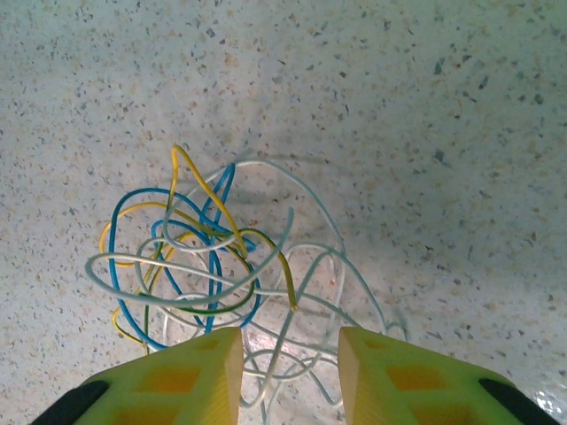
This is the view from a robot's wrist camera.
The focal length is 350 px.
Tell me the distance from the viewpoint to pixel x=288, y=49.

143 mm.

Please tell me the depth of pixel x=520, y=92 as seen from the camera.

116 mm.

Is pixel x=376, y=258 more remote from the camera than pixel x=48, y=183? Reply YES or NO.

NO.

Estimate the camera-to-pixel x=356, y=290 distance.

141 mm.

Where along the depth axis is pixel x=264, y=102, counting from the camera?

148 mm.

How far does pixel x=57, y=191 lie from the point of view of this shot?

195 mm.

